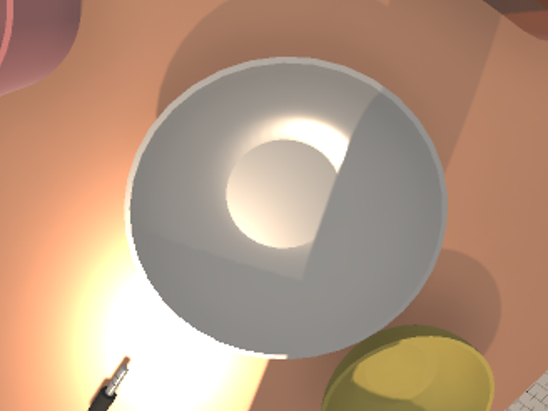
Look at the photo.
How far away does the bowl at (286, 208) sit from the point where this was shot in centimeters? Digits only.

30

Give the depth of the surface at (535, 314) relative to the camera. In centimeters, please. Digits only.

34

When you look at this photo, can you tell me which of the two, the surface at (318, 81) or the plug at (106, 398), is positioned farther away from the camera that took it?

plug at (106, 398)

